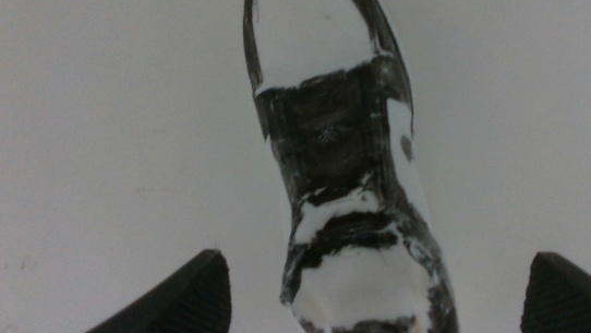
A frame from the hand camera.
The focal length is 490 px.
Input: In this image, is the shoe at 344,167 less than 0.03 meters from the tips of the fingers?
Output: no
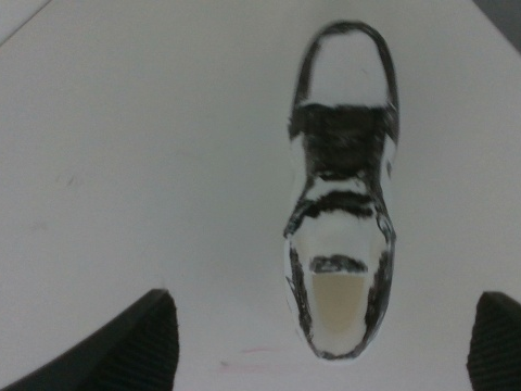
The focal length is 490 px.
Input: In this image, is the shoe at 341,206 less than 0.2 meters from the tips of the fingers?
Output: yes
